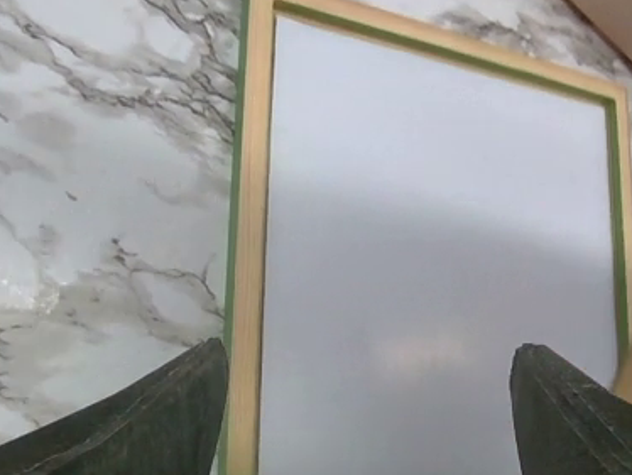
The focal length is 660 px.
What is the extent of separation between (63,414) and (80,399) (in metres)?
0.011

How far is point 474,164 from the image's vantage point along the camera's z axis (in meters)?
0.497

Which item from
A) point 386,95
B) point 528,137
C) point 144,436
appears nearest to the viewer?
point 144,436

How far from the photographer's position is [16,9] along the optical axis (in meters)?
0.399

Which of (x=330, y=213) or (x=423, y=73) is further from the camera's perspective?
(x=423, y=73)

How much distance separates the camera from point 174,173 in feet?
1.354

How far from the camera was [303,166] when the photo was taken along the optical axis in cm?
44.5

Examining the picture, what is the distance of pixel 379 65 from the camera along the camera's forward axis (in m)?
0.482

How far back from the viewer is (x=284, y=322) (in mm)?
419

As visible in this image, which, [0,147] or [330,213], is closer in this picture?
[0,147]

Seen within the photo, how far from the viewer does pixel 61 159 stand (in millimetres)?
391

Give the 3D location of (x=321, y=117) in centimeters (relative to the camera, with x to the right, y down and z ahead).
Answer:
(0.5, -8.1, 45.6)

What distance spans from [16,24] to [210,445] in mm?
341

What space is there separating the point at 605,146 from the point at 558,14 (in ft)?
0.403

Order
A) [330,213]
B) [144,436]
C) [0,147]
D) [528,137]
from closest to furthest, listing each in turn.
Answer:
[144,436], [0,147], [330,213], [528,137]

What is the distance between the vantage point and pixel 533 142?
524 mm

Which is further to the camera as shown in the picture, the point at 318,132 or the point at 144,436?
the point at 318,132

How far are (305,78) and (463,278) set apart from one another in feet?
0.586

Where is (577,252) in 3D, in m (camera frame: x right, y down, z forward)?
(0.214, 0.012, 0.521)

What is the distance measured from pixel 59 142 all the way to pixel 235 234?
0.109 m

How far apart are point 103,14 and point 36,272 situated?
159 mm

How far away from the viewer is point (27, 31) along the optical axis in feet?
1.310

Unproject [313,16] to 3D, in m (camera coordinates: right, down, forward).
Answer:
(-0.001, -0.150, 0.464)
